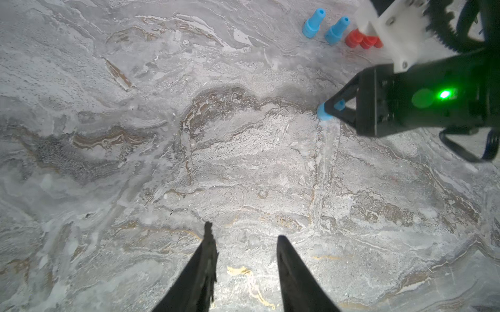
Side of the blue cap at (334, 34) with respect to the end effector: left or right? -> With the gripper as reference, the blue cap at (334, 34) sits to the right.
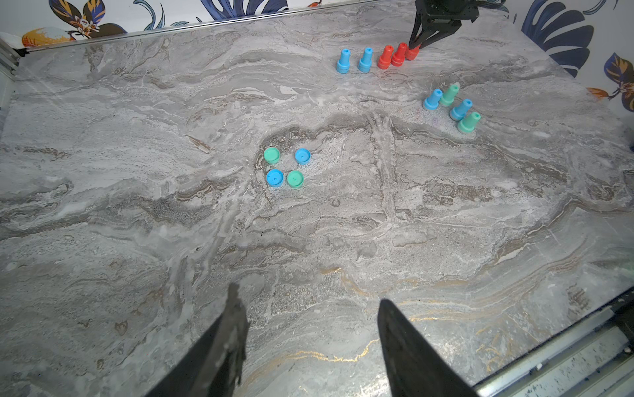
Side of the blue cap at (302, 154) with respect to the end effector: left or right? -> With the gripper as reference, the blue cap at (302, 154) sits to the left.
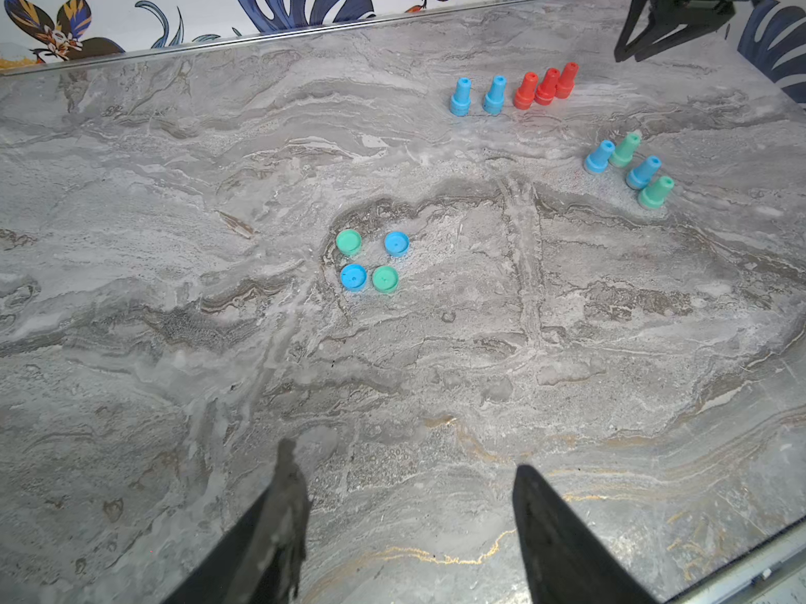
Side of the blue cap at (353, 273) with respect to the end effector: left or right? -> With the gripper as reference, the blue cap at (353, 273) sits to the left.
